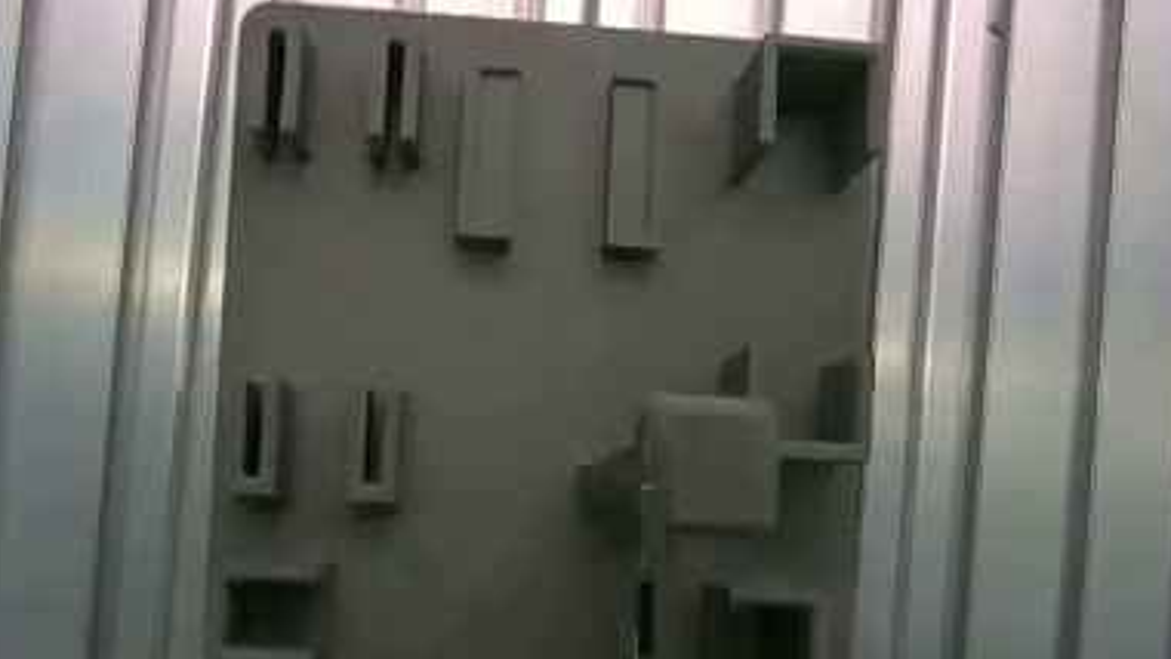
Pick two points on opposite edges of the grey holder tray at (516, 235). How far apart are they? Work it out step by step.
True size ≈ 19.8 cm
Opposite edges: (225, 342), (868, 382)
Size in pixels = √((868 − 225)² + (382 − 342)²) = 644 px
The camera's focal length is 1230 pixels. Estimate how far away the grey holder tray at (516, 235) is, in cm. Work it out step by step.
Distance from the camera = focal length × true size / size in pixels = 1230 × 19.8 / 644 = 37.8 cm
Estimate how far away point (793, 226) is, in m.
0.399
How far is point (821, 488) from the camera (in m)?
0.398
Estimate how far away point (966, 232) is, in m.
0.410
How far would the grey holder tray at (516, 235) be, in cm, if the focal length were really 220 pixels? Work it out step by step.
Distance from the camera = focal length × true size / size in pixels = 220 × 19.8 / 644 = 6.8 cm
